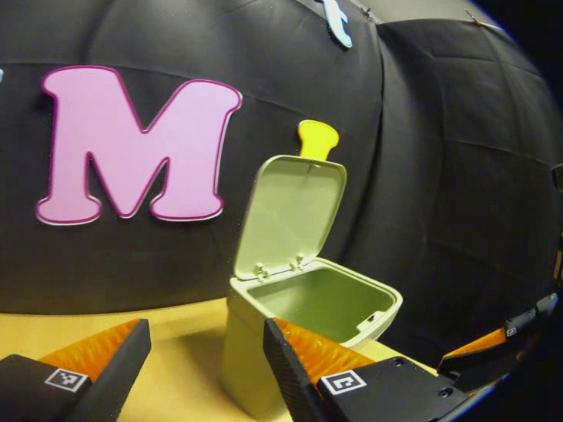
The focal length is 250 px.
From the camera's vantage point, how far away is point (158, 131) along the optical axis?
0.35 metres

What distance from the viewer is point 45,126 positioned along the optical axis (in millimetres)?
212

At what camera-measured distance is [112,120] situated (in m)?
0.29

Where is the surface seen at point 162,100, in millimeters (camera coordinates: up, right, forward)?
(212, -181, 335)

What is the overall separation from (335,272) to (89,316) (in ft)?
1.89

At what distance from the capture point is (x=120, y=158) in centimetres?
32.0

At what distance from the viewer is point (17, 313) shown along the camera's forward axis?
10.70 inches

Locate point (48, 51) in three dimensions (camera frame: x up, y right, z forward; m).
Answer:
(0.279, -0.302, 0.157)

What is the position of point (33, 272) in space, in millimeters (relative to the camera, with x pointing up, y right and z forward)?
(-139, -454, 275)

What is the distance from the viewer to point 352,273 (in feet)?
1.32

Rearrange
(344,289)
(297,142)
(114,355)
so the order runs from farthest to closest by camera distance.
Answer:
(297,142), (344,289), (114,355)

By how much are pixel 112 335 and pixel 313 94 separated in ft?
2.20

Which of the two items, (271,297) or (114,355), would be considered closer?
(114,355)

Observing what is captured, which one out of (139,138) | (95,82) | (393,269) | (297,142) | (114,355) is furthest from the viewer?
(393,269)

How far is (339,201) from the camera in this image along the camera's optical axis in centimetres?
42.7

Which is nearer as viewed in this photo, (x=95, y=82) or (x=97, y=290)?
(x=95, y=82)

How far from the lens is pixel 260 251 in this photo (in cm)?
34.5

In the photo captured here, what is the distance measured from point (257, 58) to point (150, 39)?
231 mm

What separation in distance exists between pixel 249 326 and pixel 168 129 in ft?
1.19

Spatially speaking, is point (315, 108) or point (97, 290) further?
point (315, 108)

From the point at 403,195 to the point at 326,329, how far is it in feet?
2.15

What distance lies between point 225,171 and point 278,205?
0.19m

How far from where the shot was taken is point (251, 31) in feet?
1.30
